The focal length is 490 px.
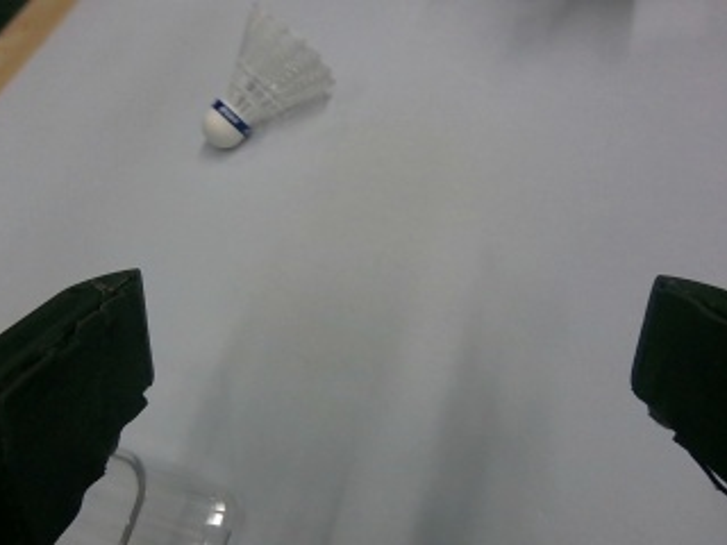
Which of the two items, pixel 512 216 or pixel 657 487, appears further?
pixel 512 216

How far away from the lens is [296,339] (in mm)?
234

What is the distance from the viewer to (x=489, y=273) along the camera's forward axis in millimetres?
236

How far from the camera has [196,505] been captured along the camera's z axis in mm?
203

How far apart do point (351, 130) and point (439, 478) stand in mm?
197

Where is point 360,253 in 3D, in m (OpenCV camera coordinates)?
(-0.002, -0.010, 0.252)

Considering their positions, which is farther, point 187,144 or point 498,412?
point 187,144

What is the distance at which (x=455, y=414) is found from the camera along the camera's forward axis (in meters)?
0.21

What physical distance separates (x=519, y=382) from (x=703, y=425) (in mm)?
137

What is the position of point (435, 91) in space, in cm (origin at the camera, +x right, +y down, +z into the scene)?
(4.3, -11.0, 30.1)

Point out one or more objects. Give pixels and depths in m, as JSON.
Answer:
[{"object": "shuttlecock", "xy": [269, 78], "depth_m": 0.278}]

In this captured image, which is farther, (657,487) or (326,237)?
(326,237)

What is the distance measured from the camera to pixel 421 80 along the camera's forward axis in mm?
308

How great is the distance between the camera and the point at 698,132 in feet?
0.85

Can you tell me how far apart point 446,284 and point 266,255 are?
9.5 cm

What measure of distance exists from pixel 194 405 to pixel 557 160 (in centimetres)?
22.0

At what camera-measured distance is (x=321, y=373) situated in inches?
8.80

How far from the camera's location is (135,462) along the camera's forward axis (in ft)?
0.70
